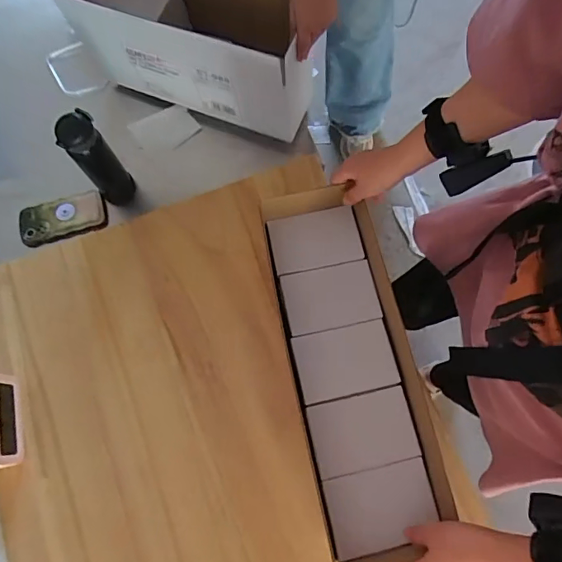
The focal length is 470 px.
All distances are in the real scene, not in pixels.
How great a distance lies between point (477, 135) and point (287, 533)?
0.629 meters

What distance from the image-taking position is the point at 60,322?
0.832m

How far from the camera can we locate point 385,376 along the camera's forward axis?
2.025 feet

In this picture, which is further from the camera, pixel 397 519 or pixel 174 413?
pixel 174 413

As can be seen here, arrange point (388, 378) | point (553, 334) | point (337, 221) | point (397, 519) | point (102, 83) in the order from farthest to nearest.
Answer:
point (102, 83), point (337, 221), point (388, 378), point (397, 519), point (553, 334)

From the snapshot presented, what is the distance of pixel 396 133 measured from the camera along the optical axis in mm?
1715

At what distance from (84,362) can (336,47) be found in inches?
38.60

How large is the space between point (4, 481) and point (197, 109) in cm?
77.0

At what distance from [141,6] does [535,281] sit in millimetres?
898

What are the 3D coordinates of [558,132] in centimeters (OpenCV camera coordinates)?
(19.9, -10.7, 32.8)

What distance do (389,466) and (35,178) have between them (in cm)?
101.6

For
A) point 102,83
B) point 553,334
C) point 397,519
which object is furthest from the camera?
point 102,83

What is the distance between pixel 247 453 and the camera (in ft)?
2.592

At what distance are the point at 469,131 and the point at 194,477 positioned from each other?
2.130 ft

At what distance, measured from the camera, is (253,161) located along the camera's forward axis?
3.590 feet

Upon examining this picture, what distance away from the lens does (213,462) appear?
30.82 inches

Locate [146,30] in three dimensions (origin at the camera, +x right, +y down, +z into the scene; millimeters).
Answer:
(-226, -423, 787)

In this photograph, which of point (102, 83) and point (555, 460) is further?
point (102, 83)

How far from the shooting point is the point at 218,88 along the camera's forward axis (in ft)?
2.944

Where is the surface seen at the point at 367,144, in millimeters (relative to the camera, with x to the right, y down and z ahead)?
(288, -455, 1538)

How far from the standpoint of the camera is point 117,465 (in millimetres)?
785

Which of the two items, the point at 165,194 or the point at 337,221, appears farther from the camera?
the point at 165,194

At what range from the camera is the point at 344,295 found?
0.653m
